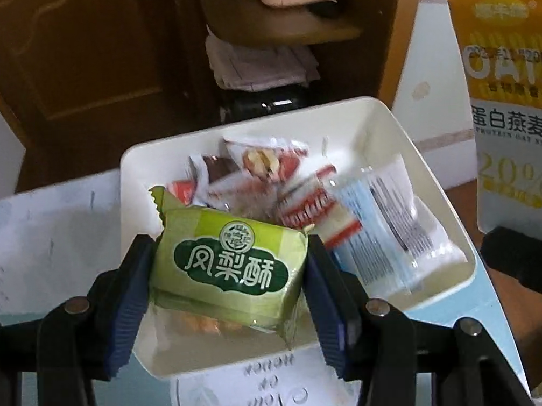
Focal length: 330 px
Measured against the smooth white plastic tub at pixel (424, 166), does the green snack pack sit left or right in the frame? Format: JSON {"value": "left"}
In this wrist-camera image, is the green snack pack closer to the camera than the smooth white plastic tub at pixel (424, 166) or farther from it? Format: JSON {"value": "closer"}
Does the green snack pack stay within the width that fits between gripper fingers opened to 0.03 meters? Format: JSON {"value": false}
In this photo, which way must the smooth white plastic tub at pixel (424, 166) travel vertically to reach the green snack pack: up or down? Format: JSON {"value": "down"}
